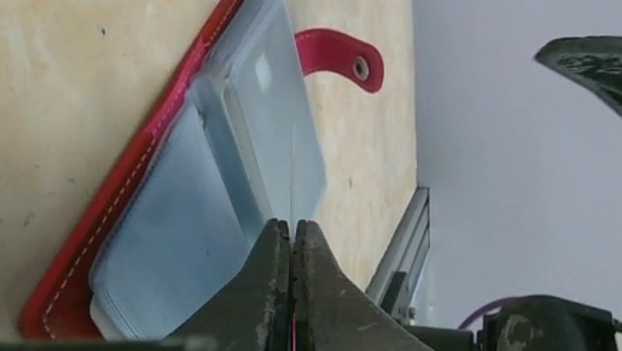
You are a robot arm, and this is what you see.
> Is the point at (383, 198) more distant from the camera than 32 inches? Yes or no?
No
> The point at (231, 108): more than 5.3 inches from the lens or not? Yes or no?
Yes
> The point at (41, 93) or the point at (449, 168), which one's closer?
The point at (41, 93)
> how far behind the point at (385, 138), depth-wise, is the point at (561, 23)?
6.4 inches
> Check: the point at (369, 257) nearer than 40 inches to camera? Yes or no?
Yes
